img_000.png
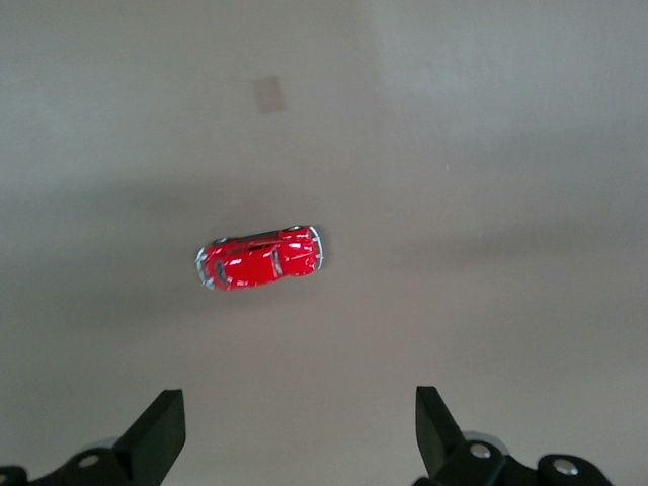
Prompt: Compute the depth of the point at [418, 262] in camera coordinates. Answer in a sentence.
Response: I'd say 40.0 cm.

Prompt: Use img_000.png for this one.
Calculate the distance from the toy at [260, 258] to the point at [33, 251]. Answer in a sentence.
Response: It's about 21.3 cm.

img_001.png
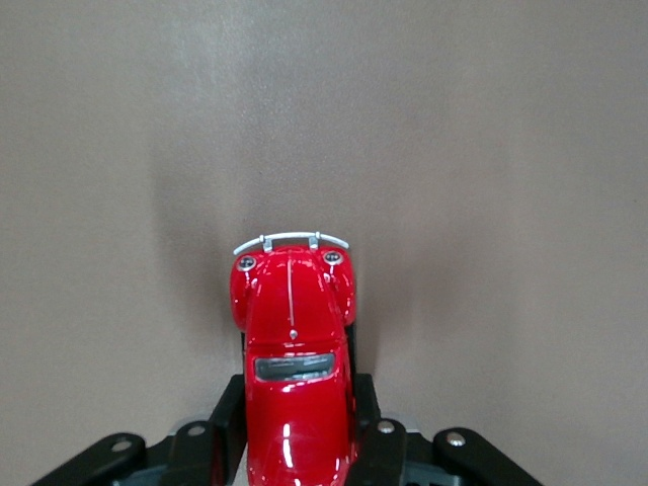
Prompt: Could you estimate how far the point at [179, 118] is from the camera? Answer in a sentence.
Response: I'd estimate 15.0 cm.

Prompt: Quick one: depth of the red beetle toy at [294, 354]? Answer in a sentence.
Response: It's about 12.4 cm away.

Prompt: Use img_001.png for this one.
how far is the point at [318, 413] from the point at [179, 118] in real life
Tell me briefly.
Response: ~11.8 cm

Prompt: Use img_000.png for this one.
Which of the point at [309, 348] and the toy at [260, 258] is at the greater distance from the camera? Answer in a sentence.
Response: The point at [309, 348] is the more distant one.

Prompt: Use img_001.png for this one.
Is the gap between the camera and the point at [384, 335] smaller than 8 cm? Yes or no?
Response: No.

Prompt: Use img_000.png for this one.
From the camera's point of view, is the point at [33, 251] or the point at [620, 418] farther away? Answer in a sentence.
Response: My answer is the point at [620, 418].

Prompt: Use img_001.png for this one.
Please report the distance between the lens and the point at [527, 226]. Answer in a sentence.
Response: The point at [527, 226] sits about 15.9 cm away.

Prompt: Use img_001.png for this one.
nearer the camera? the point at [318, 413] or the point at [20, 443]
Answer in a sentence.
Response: The point at [318, 413] sits closer.

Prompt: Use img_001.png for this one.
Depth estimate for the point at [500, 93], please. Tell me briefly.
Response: Looks like 15.3 cm.

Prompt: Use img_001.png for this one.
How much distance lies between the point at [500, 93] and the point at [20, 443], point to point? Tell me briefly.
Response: approx 24.2 cm

